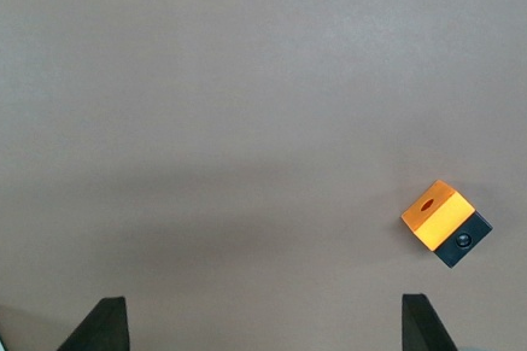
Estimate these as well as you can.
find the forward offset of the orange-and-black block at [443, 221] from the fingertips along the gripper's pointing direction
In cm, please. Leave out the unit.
38.1
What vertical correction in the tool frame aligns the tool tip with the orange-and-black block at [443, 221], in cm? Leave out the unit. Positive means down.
9.1
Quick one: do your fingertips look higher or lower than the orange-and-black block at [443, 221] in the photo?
lower
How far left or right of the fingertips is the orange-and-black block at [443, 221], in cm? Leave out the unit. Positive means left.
-19.0
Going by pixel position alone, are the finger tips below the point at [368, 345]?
no
